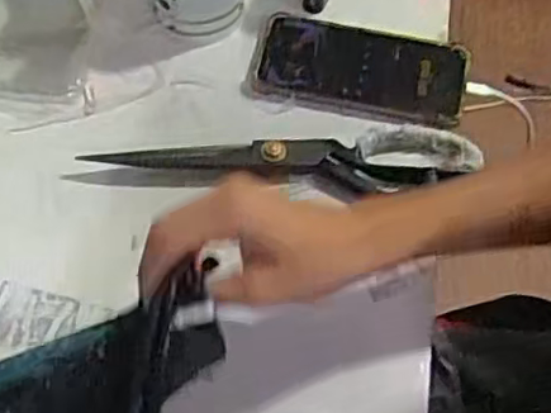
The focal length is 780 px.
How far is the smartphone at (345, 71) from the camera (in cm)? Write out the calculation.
Edges: (256, 51), (465, 92)
Real span across the view ≈ 17.3 cm
Span in the image = √((465 - 256)² + (92 - 51)²) = 213 px
Distance = focal length · real span / span in the image = 780 · 17.3 / 213 = 63.4 cm
